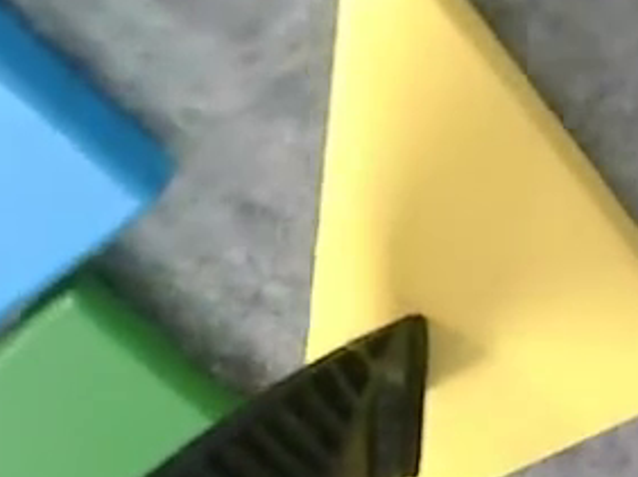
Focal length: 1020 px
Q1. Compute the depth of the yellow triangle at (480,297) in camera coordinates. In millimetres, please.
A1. 119mm

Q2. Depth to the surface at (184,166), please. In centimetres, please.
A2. 11.6cm

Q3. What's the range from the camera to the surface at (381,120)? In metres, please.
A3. 0.107m

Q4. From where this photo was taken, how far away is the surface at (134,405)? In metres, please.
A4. 0.130m

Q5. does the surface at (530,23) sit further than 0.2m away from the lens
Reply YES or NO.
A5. NO

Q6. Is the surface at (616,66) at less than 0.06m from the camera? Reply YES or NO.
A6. NO

